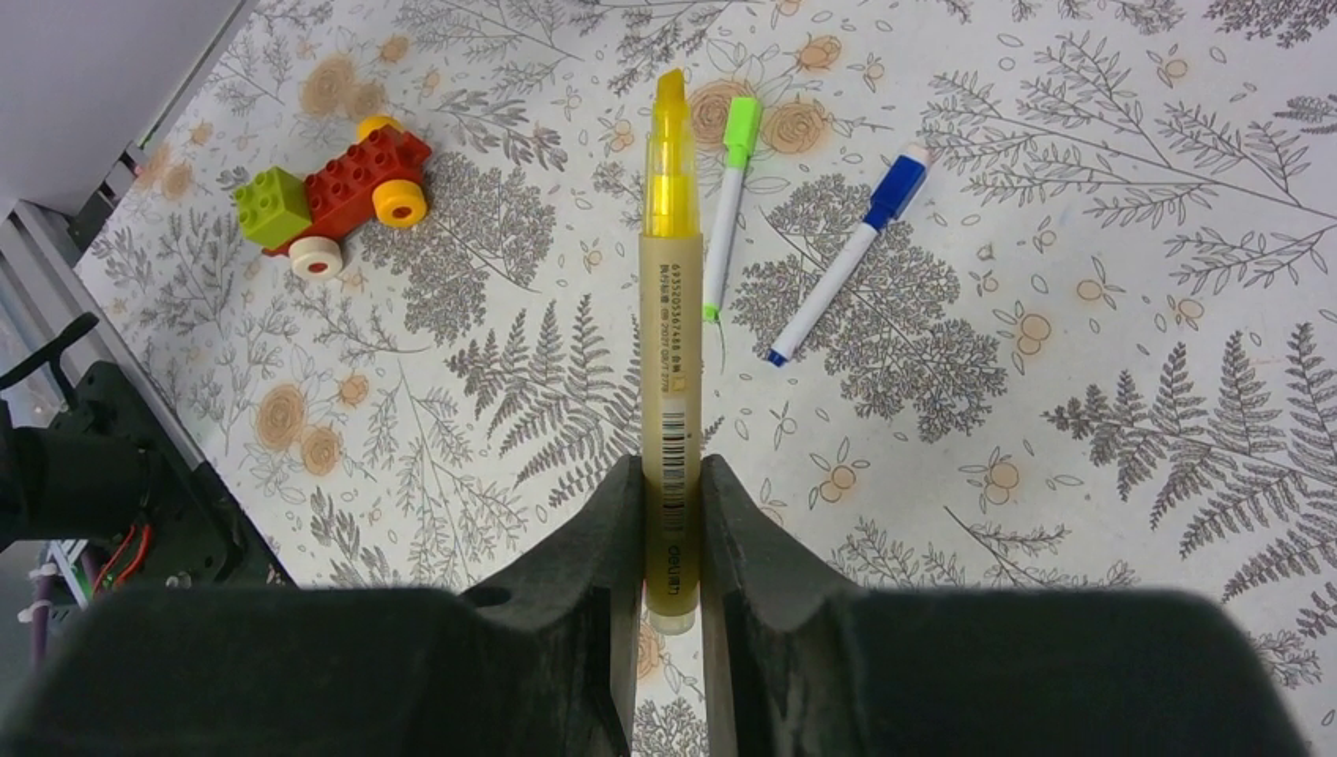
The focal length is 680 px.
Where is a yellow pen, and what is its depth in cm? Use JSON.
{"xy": [670, 232], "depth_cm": 11.2}
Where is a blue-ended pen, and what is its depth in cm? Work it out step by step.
Location: (897, 188)
Opposite edges: (780, 364), (925, 146)
Size in pixels = √((925 - 780)² + (364 - 146)²) = 262 px
Real size ≈ 11.6 cm
Depth = focal length × real size / size in pixels = 680 × 11.6 / 262 = 30.1 cm
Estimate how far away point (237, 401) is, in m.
0.42
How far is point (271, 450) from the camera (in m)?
0.40
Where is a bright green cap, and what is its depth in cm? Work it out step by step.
Location: (744, 109)
Opposite edges: (735, 165), (748, 97)
Size in pixels = √((748 - 735)² + (165 - 97)²) = 69 px
Real size ≈ 3.3 cm
Depth = focal length × real size / size in pixels = 680 × 3.3 / 69 = 32.5 cm
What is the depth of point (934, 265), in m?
0.29
